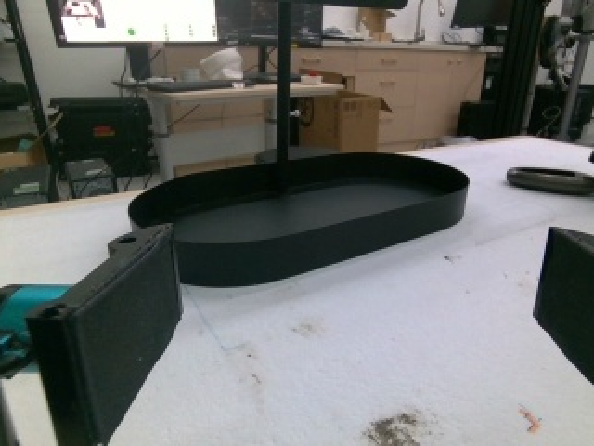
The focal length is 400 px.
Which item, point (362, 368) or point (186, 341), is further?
point (186, 341)

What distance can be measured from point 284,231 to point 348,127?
2.051 metres

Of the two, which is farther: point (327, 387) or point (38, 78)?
point (38, 78)

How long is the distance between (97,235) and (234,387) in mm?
208

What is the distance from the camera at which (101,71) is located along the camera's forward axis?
9.101 feet

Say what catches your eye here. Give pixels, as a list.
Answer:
- black oval tray (314, 223)

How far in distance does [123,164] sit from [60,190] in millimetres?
954

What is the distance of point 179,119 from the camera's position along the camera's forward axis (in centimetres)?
188.0

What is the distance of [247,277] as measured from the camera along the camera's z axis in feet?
0.826

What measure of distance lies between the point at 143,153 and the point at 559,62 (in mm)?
3341

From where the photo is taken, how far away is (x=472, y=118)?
2.938 meters

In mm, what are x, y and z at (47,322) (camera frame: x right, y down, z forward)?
(-34, 14, 57)

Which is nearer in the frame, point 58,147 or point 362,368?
point 362,368

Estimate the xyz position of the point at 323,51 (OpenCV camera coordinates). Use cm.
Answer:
(16.9, -105.5, 246.7)

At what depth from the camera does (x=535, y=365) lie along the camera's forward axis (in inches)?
7.26

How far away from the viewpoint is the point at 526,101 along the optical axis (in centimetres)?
201.0

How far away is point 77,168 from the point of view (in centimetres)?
166.5

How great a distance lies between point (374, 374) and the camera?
0.182m
